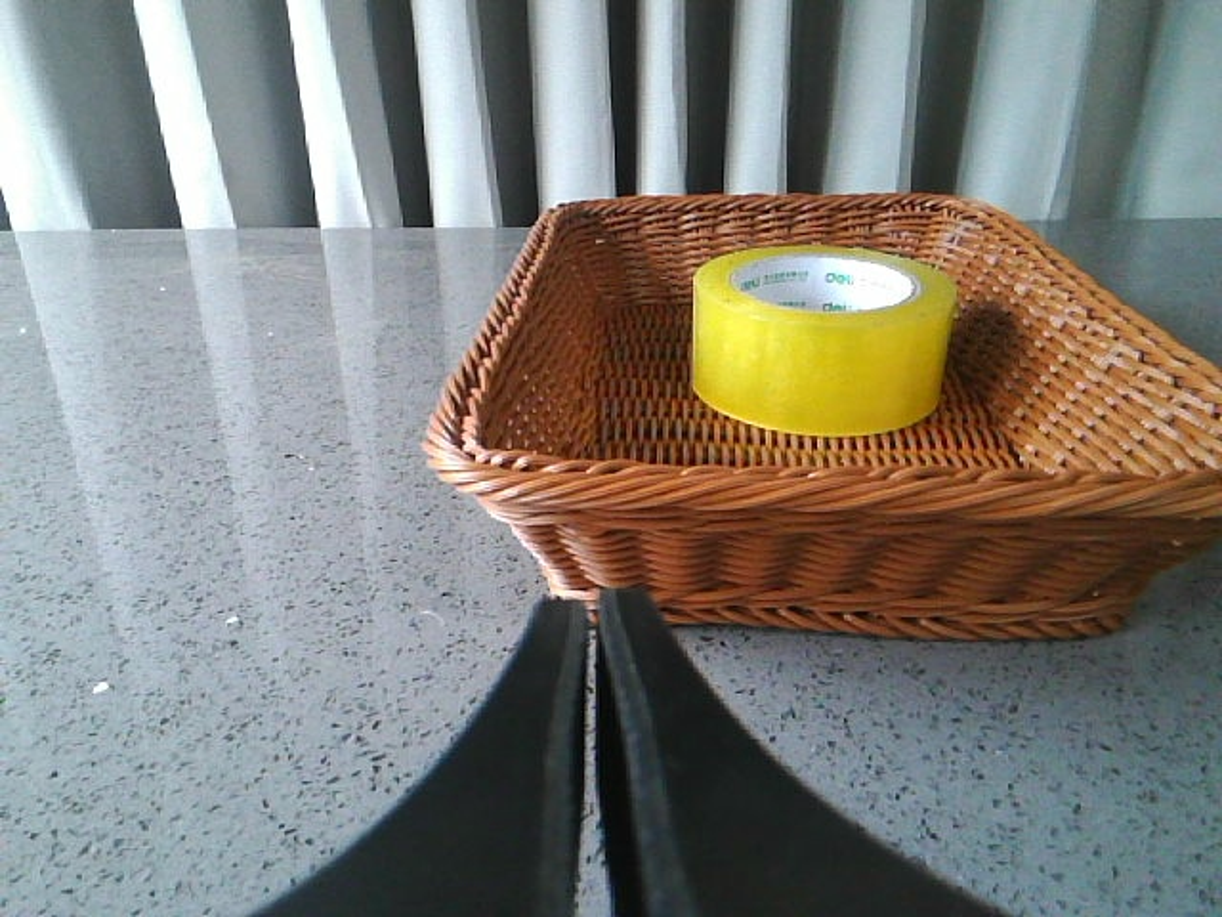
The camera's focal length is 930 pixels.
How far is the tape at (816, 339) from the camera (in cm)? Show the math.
Actual span ≈ 10.8 cm
Opposite edges: (694, 341), (948, 341)
Apparent span = 948 − 694 = 254 px
Distance from the camera = focal length × actual span ÷ apparent span = 930 × 10.8 ÷ 254 = 39.5 cm
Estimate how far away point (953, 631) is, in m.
0.287
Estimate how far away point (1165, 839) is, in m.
0.223
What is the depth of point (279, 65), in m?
0.756
